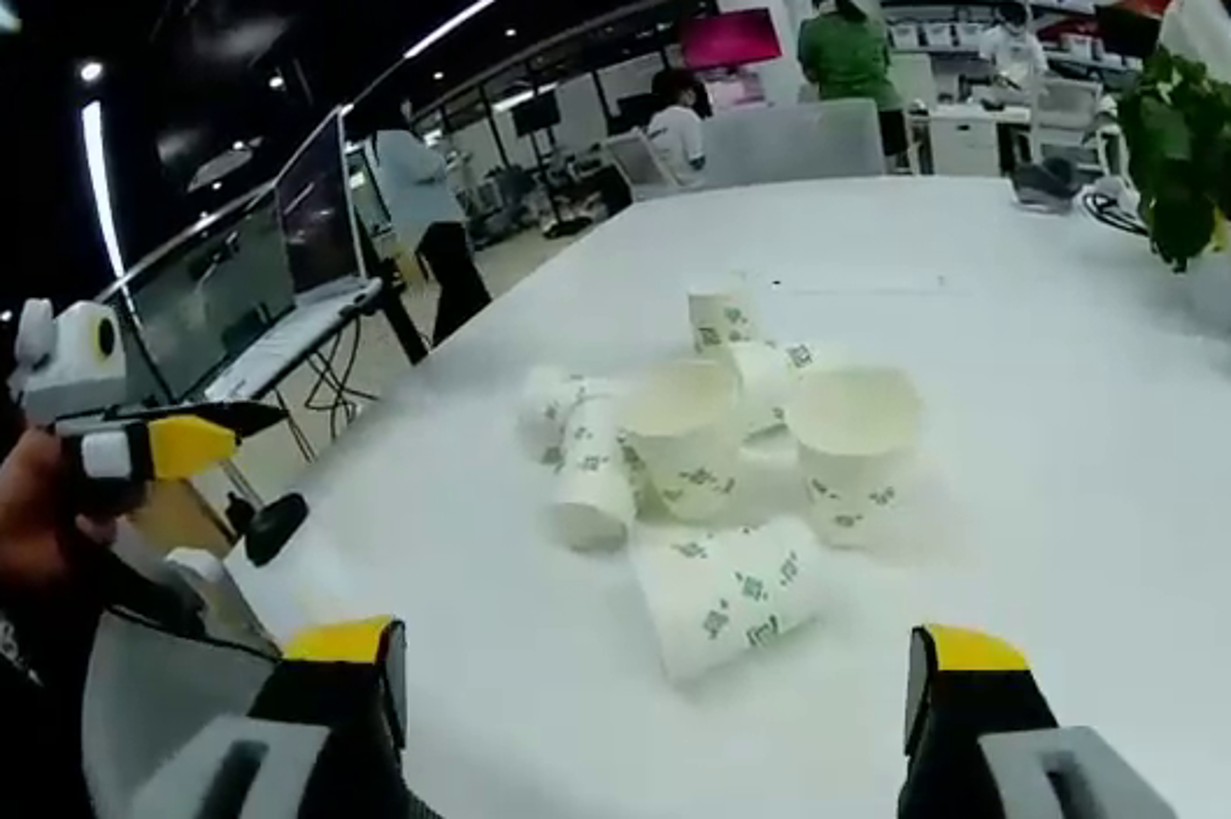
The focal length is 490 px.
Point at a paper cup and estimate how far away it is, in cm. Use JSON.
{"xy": [680, 412], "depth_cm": 26.6}
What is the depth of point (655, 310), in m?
0.613
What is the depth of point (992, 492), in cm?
25.1
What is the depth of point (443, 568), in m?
0.328
